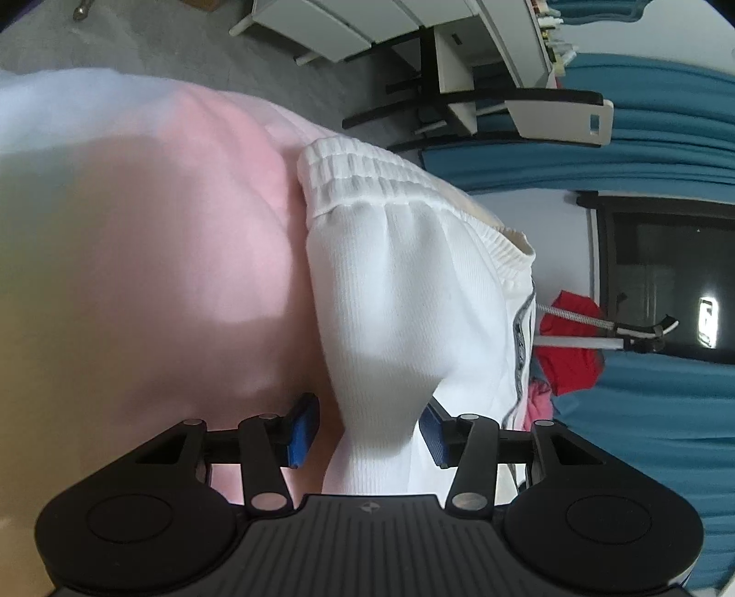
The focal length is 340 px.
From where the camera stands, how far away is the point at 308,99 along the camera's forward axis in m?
1.022

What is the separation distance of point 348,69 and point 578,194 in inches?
50.30

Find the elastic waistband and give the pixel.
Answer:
(362, 177)

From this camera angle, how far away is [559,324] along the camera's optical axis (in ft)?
4.315

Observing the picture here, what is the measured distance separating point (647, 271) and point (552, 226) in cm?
61.8

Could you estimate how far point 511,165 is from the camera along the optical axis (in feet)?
5.052

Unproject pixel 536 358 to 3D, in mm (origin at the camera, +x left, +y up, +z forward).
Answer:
(-777, -180, 1462)

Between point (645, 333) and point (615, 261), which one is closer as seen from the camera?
point (645, 333)

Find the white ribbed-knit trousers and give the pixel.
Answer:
(413, 294)

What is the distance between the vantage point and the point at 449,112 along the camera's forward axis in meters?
1.063

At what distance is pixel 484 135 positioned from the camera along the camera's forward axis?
4.111 feet

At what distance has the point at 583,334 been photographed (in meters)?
1.242

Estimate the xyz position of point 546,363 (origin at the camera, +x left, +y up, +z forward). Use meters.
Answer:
(-0.764, -0.187, 1.343)

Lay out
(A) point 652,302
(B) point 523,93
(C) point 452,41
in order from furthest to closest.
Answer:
(A) point 652,302, (C) point 452,41, (B) point 523,93

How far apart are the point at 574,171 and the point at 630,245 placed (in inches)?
21.00

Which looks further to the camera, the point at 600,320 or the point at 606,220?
the point at 606,220

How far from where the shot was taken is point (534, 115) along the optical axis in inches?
36.47

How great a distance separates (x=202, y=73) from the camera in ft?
2.241

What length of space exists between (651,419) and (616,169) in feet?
4.234
